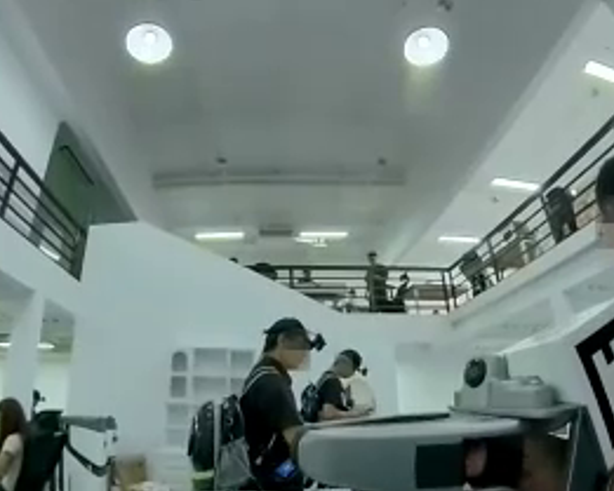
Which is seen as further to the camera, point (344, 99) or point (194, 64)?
point (344, 99)

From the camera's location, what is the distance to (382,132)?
684.7cm

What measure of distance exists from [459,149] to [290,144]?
3.311 meters

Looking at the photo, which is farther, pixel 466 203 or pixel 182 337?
pixel 466 203

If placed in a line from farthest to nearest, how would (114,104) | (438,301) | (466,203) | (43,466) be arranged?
1. (466,203)
2. (438,301)
3. (114,104)
4. (43,466)

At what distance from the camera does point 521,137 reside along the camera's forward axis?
6477 mm

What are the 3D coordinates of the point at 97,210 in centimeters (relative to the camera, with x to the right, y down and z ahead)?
(-463.0, -96.1, 720.9)

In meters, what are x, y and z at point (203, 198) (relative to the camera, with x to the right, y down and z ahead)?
(-2.372, -1.155, 8.164)

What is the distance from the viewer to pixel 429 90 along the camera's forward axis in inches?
234.17

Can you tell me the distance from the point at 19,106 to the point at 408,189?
7502 mm

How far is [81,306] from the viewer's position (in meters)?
3.985

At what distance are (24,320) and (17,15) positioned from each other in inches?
137.62

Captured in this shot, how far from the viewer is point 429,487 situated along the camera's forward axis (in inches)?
4.99

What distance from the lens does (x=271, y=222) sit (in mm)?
9206

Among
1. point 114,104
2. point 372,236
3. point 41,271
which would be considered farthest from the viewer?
point 372,236

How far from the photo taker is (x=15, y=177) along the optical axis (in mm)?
3145

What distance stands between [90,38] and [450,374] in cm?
790.7

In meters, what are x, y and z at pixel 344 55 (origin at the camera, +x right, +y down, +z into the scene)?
(0.631, -2.874, 5.337)

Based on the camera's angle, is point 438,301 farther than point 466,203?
No

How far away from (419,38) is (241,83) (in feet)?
9.034

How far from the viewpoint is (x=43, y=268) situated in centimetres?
341.4

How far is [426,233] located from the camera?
9.022 m

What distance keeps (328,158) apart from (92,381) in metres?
5.944
